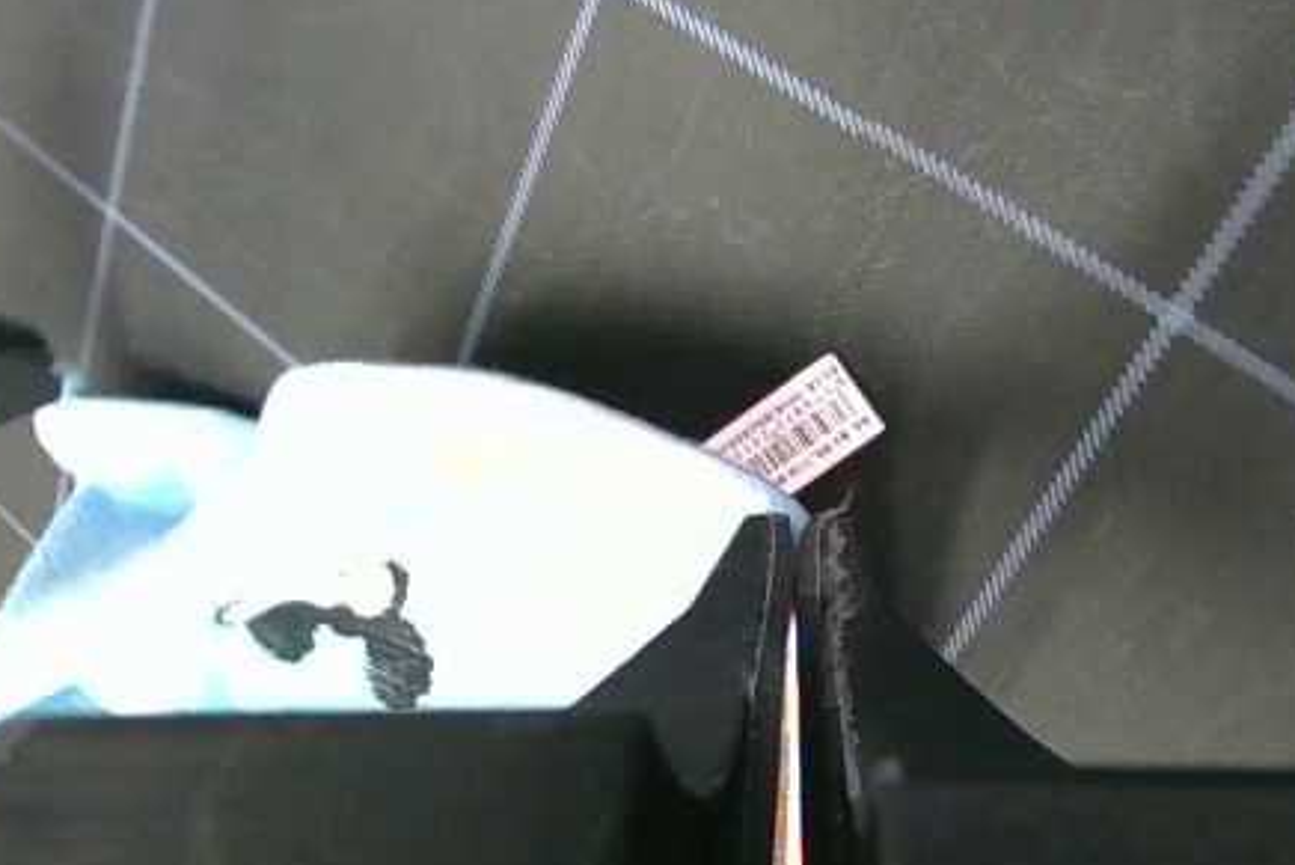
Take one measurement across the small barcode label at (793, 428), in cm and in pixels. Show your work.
True size: about 1.6 cm
Opposite edges: (770, 396), (828, 475)
Size in pixels = sqrt((828 - 770)^2 + (475 - 396)^2) = 98 px
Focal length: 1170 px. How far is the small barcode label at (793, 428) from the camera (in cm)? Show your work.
Distance = focal length * true size / size in pixels = 1170 * 1.6 / 98 = 19.1 cm
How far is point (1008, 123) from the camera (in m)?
0.17
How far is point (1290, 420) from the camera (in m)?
0.16
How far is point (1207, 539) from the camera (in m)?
0.17
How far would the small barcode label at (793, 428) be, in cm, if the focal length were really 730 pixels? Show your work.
Distance = focal length * true size / size in pixels = 730 * 1.6 / 98 = 11.9 cm
